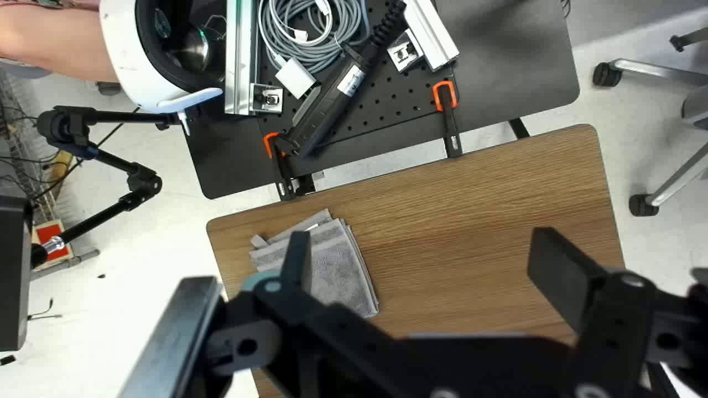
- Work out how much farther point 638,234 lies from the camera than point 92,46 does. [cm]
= 43
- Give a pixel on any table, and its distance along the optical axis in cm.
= 469,231, 63 cm
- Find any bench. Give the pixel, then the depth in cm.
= 506,66, 57 cm
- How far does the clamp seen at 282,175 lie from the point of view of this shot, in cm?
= 64
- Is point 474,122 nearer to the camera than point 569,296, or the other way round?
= point 569,296
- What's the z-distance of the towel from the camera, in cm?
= 65
